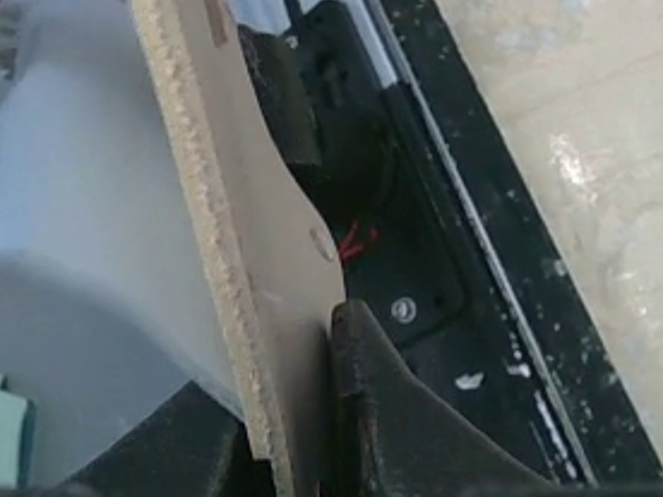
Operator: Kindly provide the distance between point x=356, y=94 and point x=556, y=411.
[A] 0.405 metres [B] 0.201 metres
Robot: [B] 0.201 metres
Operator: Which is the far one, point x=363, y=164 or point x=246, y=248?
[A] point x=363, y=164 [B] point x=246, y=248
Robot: [A] point x=363, y=164
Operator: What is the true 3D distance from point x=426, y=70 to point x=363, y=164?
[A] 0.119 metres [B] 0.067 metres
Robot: [B] 0.067 metres
